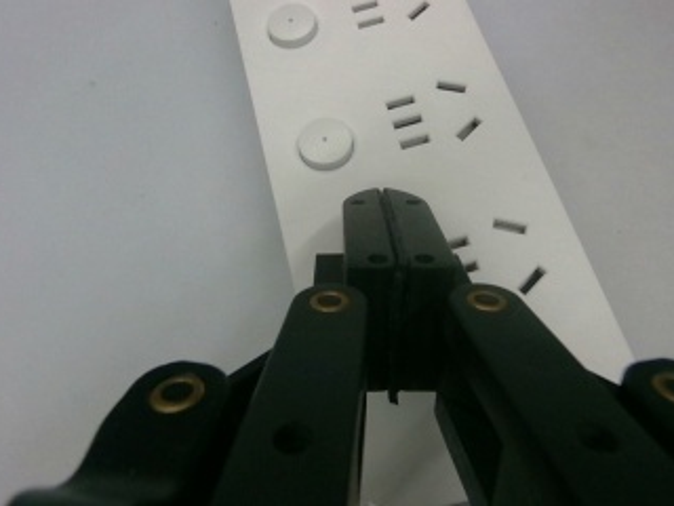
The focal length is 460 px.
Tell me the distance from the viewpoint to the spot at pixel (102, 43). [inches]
Looks like 7.6in.
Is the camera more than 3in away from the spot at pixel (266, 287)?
yep
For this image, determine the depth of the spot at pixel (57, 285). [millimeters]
157mm from the camera.
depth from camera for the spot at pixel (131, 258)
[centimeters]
I'd say 15.7cm.
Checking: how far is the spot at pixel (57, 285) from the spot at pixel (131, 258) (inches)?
Estimated: 1.0in.
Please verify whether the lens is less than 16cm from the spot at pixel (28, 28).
nope
